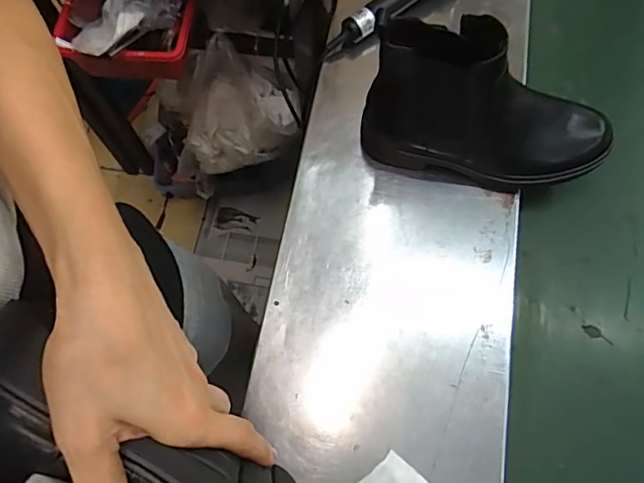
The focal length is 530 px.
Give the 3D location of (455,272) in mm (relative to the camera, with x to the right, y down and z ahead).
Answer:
(129, 30, 517)

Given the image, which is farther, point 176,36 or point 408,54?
point 176,36

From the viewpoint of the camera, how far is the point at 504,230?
1.738 ft

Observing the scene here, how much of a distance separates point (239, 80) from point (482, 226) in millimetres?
608

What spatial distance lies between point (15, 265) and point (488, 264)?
0.405 metres

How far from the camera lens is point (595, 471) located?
51.7 cm

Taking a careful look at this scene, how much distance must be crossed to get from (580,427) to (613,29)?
0.680m

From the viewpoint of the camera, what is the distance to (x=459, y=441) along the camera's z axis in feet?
1.519

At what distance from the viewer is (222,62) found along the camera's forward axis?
966 millimetres

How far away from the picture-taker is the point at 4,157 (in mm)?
243

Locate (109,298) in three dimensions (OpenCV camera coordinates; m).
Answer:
(-0.091, 0.024, 0.224)

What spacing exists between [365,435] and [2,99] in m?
0.373

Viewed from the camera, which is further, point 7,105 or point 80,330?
point 7,105

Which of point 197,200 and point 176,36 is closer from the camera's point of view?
point 176,36

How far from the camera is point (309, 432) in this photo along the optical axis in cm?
46.7

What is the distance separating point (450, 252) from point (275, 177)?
81.7cm

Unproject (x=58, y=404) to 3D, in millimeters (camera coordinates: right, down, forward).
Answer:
(-109, 67, 218)

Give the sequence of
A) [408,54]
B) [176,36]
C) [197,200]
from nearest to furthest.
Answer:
[408,54] → [176,36] → [197,200]

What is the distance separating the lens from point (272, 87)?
1.045 meters

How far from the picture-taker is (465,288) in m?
0.511

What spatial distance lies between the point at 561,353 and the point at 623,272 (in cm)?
10.6

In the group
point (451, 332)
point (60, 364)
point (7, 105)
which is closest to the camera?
point (60, 364)

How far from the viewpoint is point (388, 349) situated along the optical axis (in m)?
0.494
